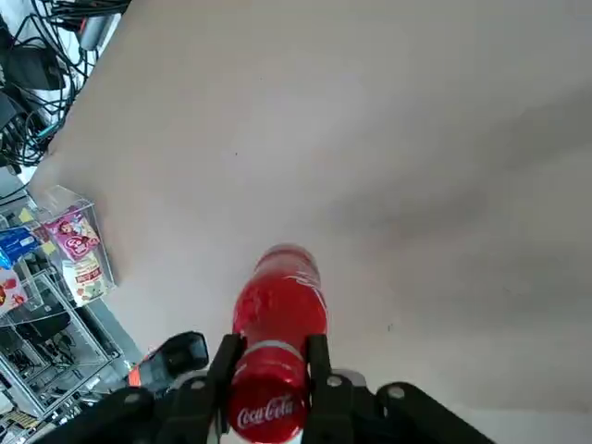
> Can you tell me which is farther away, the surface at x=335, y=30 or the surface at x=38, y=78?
The surface at x=38, y=78
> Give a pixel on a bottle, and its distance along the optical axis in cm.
x=278, y=309, 16.6 cm
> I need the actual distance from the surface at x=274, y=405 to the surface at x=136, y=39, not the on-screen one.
68.8 cm
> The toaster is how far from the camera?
No toaster in this image
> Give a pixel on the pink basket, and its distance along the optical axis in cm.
Can't see any pink basket
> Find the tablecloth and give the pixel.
Not in frame
